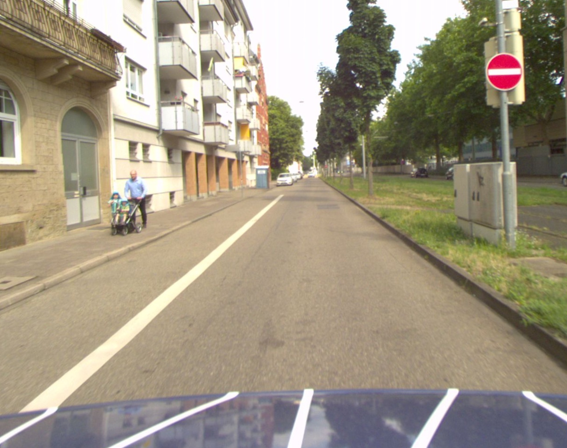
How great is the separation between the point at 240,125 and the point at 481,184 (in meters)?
34.5

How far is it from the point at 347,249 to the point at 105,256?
5.10 m

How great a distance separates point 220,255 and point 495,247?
17.5 ft

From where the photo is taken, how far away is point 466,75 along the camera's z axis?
34839 mm

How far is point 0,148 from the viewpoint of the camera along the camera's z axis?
10.3m

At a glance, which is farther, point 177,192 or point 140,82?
point 177,192

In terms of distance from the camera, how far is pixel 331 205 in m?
19.8

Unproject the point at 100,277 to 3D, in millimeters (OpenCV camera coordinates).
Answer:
(-3183, 903, 7865)

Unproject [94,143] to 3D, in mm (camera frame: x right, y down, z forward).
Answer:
(-5924, -2575, 13628)

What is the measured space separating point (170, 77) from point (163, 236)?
35.7ft

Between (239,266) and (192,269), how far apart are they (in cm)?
86

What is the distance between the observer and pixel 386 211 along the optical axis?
46.3ft

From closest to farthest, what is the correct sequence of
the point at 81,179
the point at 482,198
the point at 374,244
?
the point at 482,198, the point at 374,244, the point at 81,179

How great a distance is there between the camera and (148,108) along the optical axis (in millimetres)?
17366

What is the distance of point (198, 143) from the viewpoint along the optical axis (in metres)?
25.0

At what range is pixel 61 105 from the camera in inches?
450

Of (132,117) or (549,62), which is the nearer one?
(132,117)

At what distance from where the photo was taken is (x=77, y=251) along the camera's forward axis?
10.2 m

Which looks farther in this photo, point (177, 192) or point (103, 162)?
point (177, 192)

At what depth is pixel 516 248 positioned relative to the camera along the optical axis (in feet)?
25.0

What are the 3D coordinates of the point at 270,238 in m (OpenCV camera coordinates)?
(-0.30, 0.32, 11.14)

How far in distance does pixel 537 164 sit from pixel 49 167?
37.1 meters

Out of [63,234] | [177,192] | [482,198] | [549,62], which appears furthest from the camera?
[549,62]
